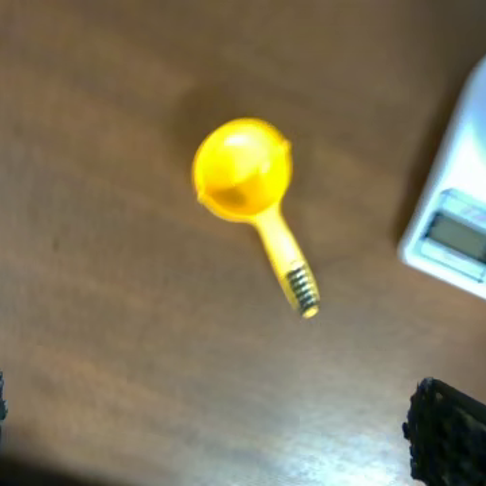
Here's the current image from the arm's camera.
right shift needed to reach the yellow scoop? Reply YES or NO.
Answer:
YES.
With 49 cm more along my pointing direction, would I still be short of the yellow scoop? Reply YES or NO.
Answer:
NO.
